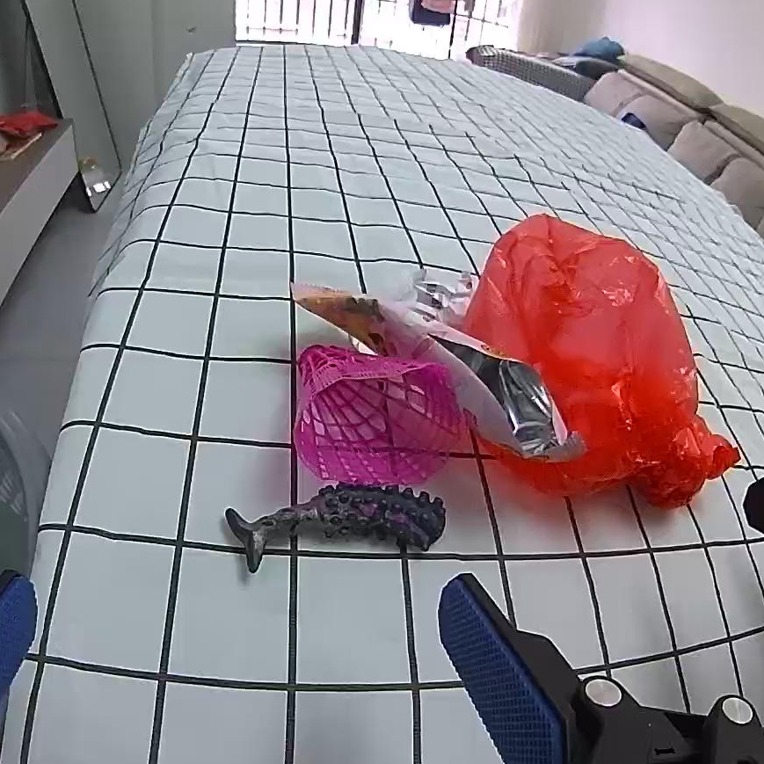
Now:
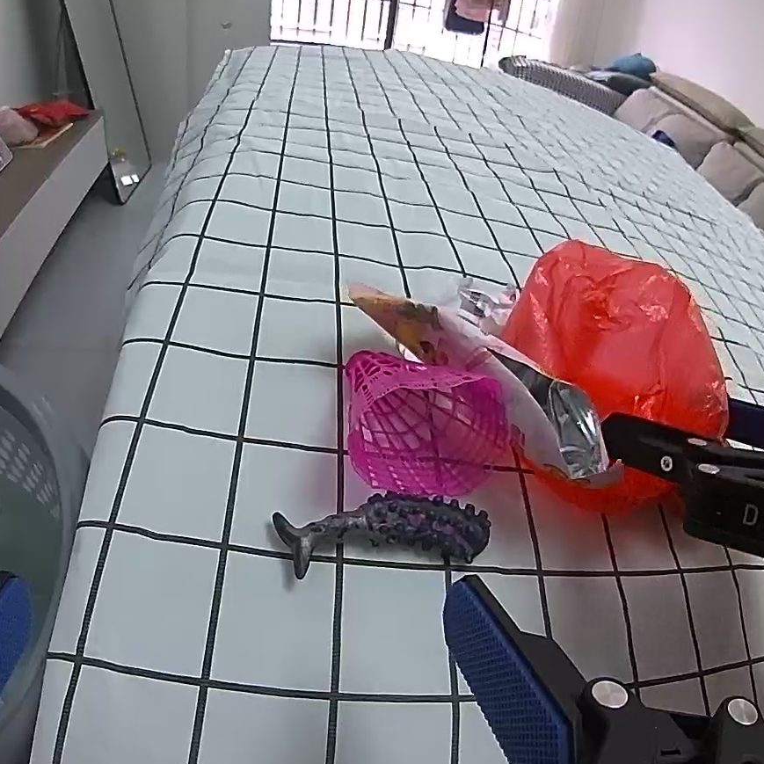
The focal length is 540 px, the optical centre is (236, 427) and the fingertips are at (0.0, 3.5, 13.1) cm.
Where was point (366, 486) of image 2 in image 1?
[317, 478]
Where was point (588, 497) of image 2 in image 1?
[548, 479]
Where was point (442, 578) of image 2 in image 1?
[399, 566]
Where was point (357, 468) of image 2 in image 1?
[307, 461]
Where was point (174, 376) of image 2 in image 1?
[130, 380]
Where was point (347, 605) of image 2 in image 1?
[303, 596]
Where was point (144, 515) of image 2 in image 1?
[101, 516]
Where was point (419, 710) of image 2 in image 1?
[379, 699]
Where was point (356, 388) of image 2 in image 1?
[305, 382]
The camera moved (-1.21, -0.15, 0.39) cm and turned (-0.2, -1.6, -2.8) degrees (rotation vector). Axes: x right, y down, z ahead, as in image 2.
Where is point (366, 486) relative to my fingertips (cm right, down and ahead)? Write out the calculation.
Same point in image 1: (317, 478)
Lens distortion: too large to triangulate
Depth by eye ~ 19.5 cm
Right of the camera = (x - centre x) * depth / focal length = (366 - 236) * 19.5 / 540 = 4.7 cm
Down from the camera = (y - centre y) * depth / focal length = (486 - 427) * 19.5 / 540 = 2.1 cm
From the fingertips = (right, down, depth) - fingertips = (4.7, 2.1, 19.5) - (0.0, 3.5, 13.1) = (4.7, -1.4, 6.4) cm
Is that point where the fingertips would close? no
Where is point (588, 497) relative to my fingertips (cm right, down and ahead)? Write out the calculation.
Same point in image 1: (548, 479)
Lens distortion: too large to triangulate
Depth by eye ~ 18.3 cm
Right of the camera ~ 14.2 cm
Down from the camera ~ 2.8 cm
From the fingertips = (right, down, depth) - fingertips = (14.2, 2.8, 18.3) - (0.0, 3.5, 13.1) = (14.2, -0.7, 5.2) cm
Is that point where the fingertips would close? no
